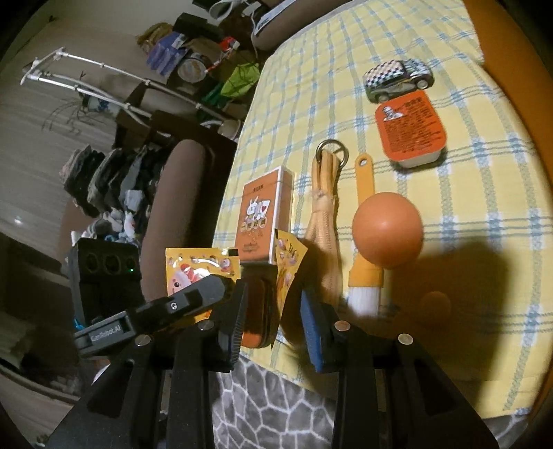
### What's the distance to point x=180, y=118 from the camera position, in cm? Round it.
Its depth is about 69 cm.

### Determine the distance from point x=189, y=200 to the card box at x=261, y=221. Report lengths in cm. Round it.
That's roughly 58 cm.

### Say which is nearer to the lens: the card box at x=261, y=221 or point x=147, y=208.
The card box at x=261, y=221, by the look of it.

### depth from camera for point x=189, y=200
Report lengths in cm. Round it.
Around 68 cm.

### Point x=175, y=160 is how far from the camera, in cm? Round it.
Its depth is about 70 cm.

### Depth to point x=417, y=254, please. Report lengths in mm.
Looks like 91 mm.

